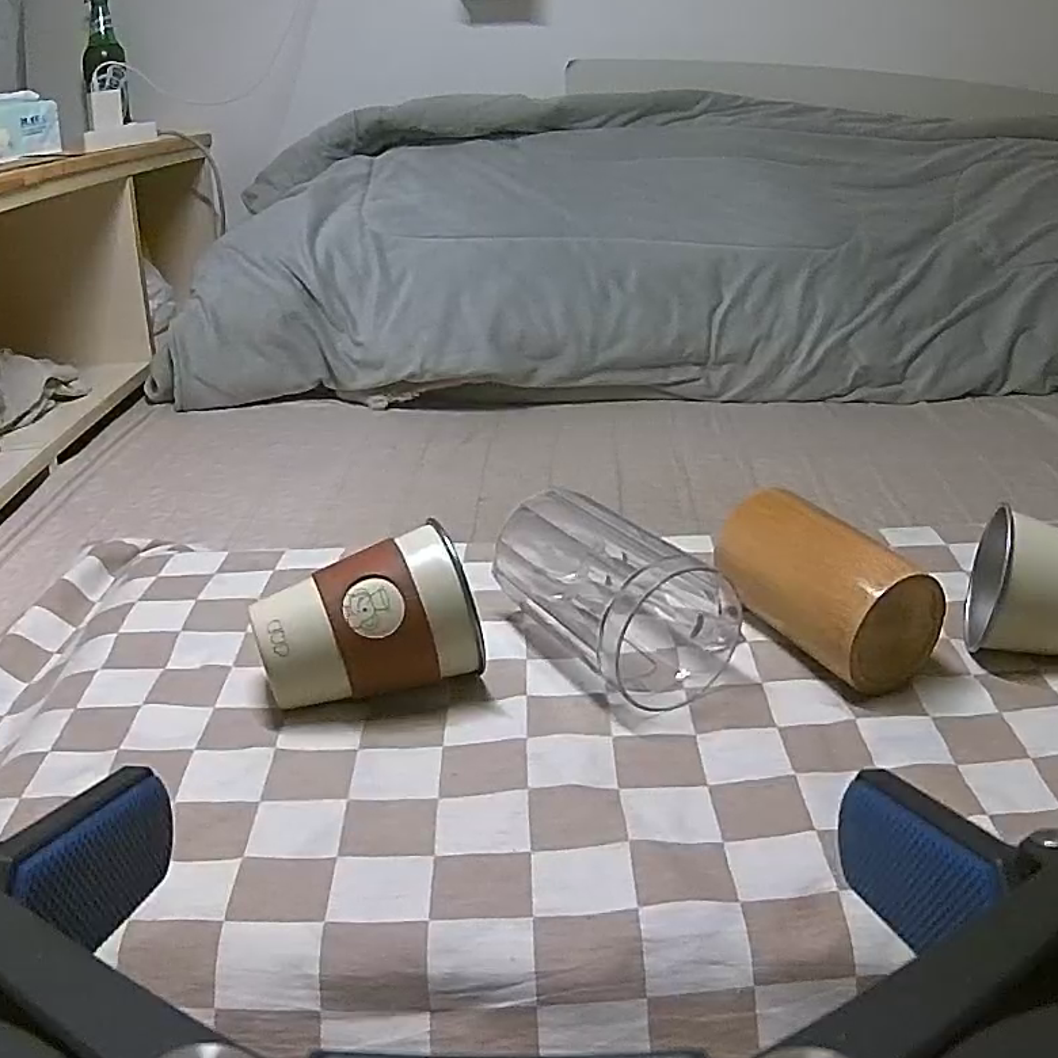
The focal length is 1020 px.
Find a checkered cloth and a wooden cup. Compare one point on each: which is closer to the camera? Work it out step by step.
Checkered cloth: at (495, 864), depth ≈ 39.5 cm
Wooden cup: at (857, 606), depth ≈ 46.6 cm
Comparison: 39.5 < 46.6
Closer: checkered cloth
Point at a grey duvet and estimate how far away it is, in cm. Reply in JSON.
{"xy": [677, 239], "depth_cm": 120.6}
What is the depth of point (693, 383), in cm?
118.3
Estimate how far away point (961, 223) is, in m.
1.252
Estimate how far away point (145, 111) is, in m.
1.440
